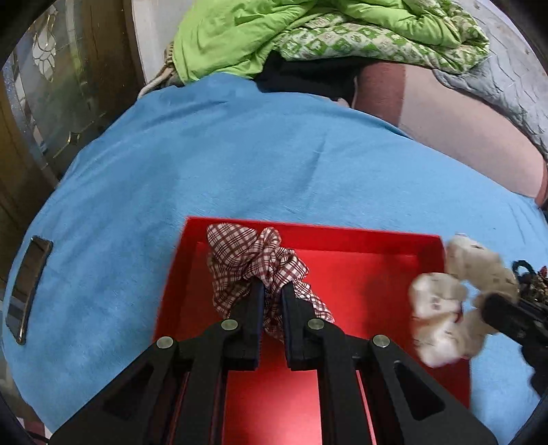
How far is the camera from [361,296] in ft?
0.511

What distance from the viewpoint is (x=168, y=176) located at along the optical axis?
23.0cm

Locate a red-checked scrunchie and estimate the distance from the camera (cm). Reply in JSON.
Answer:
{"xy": [246, 253], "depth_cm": 11.6}

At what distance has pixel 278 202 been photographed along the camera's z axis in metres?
0.214

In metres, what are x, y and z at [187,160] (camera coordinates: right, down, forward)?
(-0.112, -0.090, 0.251)

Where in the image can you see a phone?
[29,289]

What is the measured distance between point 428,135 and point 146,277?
22.51 inches

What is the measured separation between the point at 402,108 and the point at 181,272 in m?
0.503

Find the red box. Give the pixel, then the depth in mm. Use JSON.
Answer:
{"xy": [359, 239], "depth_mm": 169}

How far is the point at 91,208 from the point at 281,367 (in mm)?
284

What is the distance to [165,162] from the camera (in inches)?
9.75

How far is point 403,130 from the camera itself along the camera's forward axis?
0.373 m

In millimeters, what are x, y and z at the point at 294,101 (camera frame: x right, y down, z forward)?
(43, -255, 365)

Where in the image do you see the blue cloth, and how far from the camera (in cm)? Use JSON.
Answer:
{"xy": [239, 164], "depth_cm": 24.8}

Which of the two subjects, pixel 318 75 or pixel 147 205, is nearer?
pixel 147 205

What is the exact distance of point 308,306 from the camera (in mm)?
88

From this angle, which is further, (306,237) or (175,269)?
(306,237)

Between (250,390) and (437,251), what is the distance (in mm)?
199

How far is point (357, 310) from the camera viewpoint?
5.85 inches

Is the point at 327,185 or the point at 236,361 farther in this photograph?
the point at 327,185

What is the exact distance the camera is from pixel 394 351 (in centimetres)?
5.5
